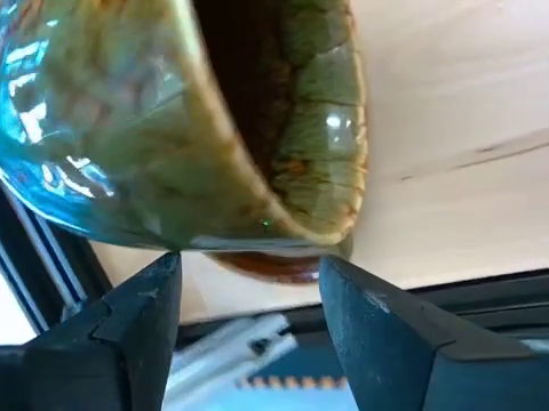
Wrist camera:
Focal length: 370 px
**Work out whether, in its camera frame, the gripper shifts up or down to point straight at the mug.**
From the wrist cam's viewpoint, getting the tool on the mug means going up.

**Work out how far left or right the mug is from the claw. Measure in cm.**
The left/right gap between the gripper fingers and the mug measures 1.9 centimetres to the left.

